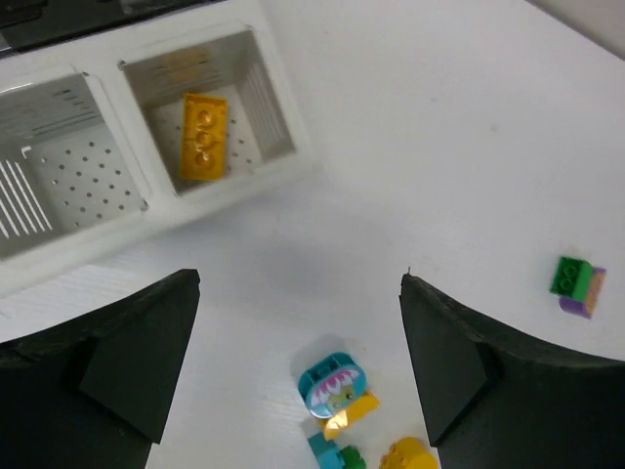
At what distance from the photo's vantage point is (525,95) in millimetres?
430

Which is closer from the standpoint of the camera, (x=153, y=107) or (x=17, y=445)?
(x=17, y=445)

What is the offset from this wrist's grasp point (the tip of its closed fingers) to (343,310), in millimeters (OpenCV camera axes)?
(37, 57, 240)

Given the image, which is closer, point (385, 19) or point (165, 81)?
point (165, 81)

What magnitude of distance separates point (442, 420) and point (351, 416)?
0.30 meters

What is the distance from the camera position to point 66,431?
0.07 m

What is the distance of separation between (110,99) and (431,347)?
19.5 centimetres

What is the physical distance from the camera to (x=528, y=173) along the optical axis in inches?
17.37

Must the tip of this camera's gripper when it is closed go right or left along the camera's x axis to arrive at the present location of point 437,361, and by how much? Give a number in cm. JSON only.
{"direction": "right", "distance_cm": 4.0}

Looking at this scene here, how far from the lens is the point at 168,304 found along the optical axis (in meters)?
0.12

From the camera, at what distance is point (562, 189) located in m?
0.46

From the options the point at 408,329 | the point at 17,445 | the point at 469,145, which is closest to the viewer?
the point at 17,445

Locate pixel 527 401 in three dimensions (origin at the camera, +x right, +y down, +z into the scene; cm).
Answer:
(3.4, 2.6, 6.1)

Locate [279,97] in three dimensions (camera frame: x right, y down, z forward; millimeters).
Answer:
(-19, -82, 224)

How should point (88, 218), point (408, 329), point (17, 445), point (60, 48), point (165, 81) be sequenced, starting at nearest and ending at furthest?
point (17, 445) < point (408, 329) < point (60, 48) < point (165, 81) < point (88, 218)

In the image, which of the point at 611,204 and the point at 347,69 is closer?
the point at 347,69

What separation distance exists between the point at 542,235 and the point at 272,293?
0.33 meters

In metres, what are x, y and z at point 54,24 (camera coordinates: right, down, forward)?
(-0.128, -0.106, 0.188)

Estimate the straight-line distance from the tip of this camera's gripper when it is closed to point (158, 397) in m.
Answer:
0.06

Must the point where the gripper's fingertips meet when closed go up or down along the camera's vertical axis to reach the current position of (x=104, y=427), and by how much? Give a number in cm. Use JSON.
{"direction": "down", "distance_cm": 2.6}

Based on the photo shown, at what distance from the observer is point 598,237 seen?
48.3cm

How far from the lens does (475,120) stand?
41.4 cm

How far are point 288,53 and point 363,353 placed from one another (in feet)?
1.00

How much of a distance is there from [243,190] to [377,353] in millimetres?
260

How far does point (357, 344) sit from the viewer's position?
1.305 feet

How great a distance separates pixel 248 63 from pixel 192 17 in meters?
0.05

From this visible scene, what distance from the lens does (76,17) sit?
0.625ft
